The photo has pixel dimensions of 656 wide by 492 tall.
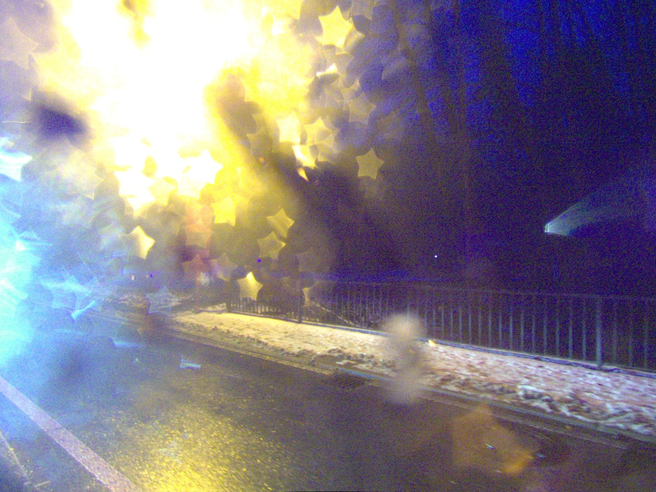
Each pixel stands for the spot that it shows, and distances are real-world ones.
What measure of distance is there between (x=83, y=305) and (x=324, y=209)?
10.7 meters

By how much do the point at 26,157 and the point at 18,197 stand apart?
604 cm

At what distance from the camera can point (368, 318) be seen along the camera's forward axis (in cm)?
1305

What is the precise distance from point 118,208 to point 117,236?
2494 cm

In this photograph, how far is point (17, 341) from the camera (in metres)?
7.30

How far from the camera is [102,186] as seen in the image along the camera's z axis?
73.6 m

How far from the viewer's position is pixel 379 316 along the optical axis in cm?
1366

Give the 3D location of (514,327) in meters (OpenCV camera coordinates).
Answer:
(7.28, 3.08, 15.85)

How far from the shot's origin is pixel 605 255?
78.9 feet

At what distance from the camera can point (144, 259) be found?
47595 millimetres

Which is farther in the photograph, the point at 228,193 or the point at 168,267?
the point at 168,267

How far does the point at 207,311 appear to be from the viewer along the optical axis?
38.4 ft

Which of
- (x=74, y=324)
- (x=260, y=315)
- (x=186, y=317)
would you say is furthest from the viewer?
(x=260, y=315)

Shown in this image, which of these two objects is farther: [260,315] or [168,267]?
[168,267]

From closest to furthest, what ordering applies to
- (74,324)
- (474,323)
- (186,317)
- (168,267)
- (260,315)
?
(74,324) < (186,317) < (260,315) < (474,323) < (168,267)

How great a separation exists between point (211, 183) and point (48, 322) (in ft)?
16.8

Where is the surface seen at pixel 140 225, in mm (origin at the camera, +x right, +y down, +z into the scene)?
(-33453, -3571, 73326)

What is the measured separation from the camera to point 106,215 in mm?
69134

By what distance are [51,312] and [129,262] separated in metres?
42.1

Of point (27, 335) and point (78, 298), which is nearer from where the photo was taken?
point (27, 335)

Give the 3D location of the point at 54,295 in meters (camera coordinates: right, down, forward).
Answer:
(-11.21, 1.99, 16.96)

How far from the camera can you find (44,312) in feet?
39.8

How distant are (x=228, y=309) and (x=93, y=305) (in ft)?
15.9
